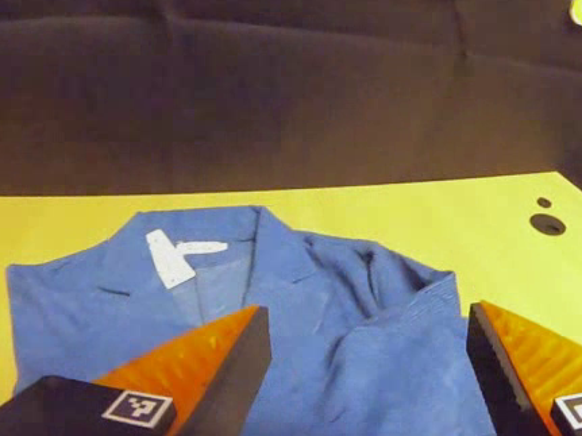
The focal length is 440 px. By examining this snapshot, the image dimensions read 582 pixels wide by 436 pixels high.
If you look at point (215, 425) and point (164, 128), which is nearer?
point (215, 425)

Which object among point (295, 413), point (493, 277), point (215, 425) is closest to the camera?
point (215, 425)

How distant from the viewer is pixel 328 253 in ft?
1.50

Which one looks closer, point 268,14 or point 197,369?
point 197,369

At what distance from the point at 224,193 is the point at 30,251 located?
269mm

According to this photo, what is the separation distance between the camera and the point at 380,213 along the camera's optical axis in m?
0.54

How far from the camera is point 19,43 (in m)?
0.35

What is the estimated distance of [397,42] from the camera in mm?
411

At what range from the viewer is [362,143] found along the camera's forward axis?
0.52m

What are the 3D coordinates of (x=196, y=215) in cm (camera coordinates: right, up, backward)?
(-11.3, 0.2, -50.6)

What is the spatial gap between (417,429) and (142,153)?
1.411ft

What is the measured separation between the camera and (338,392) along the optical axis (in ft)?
1.07

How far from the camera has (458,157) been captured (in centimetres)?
56.2

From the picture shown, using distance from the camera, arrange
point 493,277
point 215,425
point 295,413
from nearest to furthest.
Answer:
point 215,425 < point 295,413 < point 493,277

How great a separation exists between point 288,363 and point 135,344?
0.448 ft

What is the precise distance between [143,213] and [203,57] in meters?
0.22

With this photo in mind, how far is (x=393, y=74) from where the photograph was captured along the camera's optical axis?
44.4 centimetres

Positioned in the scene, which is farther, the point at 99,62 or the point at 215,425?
the point at 99,62

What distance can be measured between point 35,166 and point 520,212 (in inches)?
25.53

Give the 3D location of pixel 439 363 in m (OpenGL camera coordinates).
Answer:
(0.117, -0.142, -0.327)

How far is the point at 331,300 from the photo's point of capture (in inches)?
16.25

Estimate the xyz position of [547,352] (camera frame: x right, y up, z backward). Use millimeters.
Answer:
(66, -44, -96)

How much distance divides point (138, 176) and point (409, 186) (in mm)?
362
